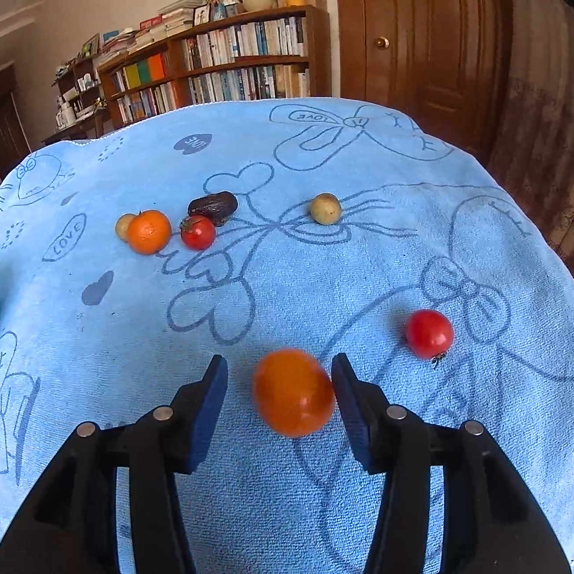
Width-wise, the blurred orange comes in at 1.3 in.
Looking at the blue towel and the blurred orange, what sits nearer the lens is the blurred orange.
